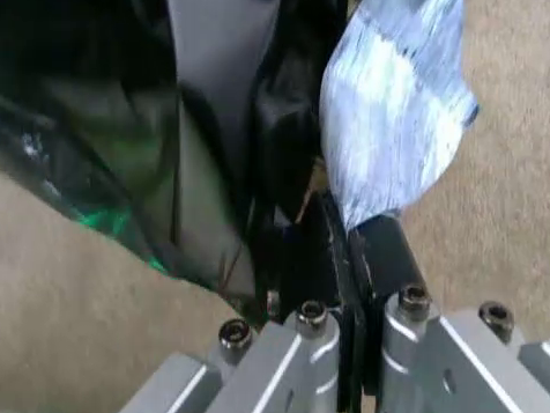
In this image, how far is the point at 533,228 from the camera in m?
0.416

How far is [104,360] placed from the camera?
37.7 centimetres

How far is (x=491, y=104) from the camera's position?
458 millimetres

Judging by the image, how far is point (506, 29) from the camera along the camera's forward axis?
1.599ft

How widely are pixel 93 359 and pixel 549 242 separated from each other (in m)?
0.499

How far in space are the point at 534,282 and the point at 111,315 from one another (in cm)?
45.2

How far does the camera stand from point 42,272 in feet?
1.327

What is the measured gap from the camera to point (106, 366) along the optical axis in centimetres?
37.6

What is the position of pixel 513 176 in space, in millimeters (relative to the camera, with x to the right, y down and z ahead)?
(283, -27, 434)

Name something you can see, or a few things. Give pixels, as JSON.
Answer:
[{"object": "bag", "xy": [213, 102]}]

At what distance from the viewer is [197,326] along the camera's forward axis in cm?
38.1

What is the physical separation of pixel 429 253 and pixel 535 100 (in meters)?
0.222

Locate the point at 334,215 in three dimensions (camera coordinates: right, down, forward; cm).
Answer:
(1.9, 0.2, 12.0)

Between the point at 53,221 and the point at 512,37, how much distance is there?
59.2cm

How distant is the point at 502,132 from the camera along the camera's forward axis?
1.475 ft
